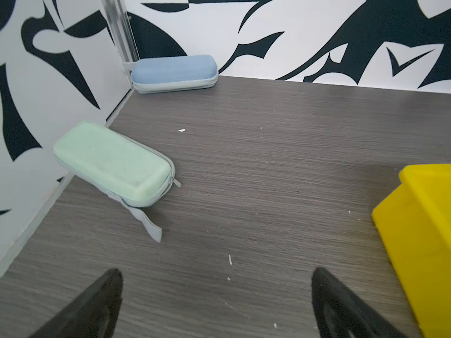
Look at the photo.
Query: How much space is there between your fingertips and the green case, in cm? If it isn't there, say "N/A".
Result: 20.8 cm
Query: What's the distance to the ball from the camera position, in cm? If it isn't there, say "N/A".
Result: N/A
